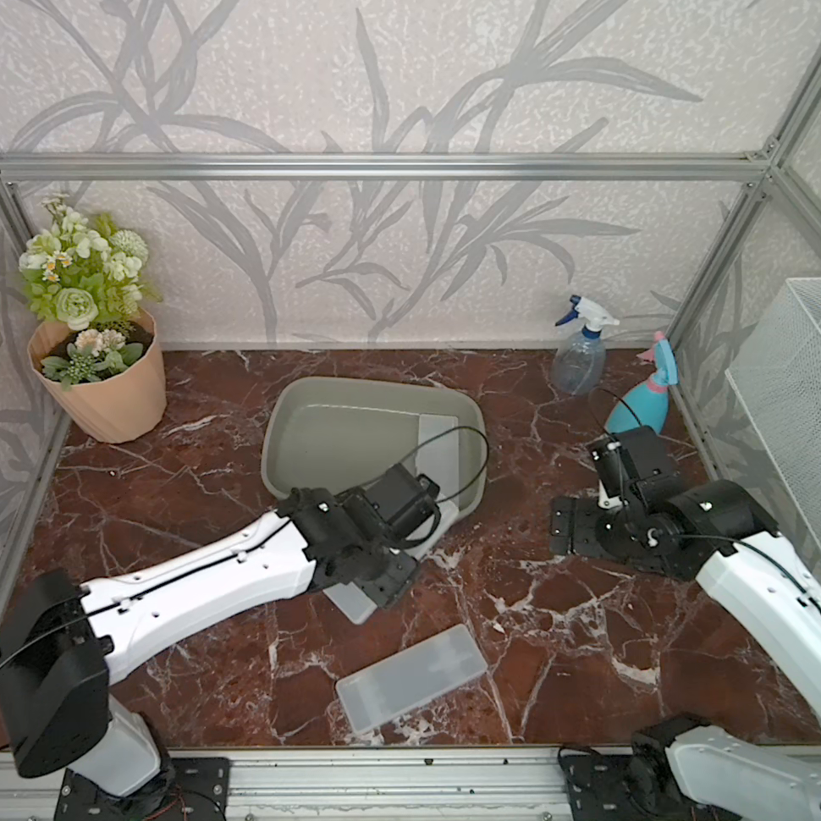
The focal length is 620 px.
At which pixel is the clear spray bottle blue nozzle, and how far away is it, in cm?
(579, 363), 116.7 cm
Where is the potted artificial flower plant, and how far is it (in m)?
(101, 355), 0.958 m
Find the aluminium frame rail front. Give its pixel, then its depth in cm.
(275, 796), 75.8 cm
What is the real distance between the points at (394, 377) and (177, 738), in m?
0.689
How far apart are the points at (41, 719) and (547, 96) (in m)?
0.957
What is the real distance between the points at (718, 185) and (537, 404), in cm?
45.9
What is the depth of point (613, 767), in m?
0.763
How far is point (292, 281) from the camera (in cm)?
116.2
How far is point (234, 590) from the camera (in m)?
0.491
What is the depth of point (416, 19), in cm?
83.0
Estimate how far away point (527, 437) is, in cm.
109.6
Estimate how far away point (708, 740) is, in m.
0.627
